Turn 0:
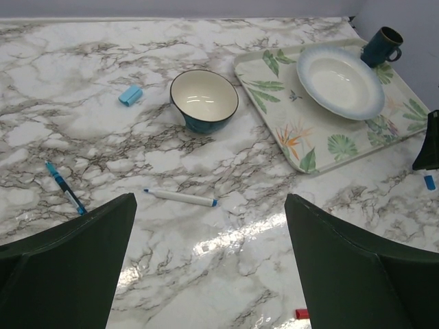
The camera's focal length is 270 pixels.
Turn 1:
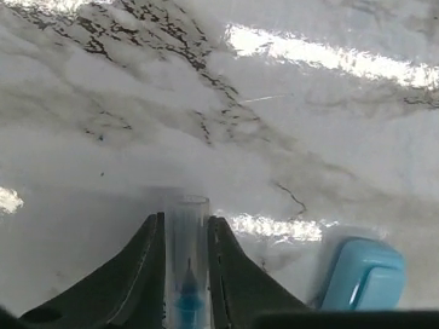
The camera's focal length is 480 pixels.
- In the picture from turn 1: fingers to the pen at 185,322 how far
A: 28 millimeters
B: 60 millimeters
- A
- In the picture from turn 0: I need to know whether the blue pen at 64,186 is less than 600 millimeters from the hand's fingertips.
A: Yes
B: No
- A
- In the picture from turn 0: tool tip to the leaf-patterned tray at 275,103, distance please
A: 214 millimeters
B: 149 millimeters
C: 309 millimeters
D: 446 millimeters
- D
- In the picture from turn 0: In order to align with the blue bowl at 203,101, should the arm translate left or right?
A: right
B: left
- B
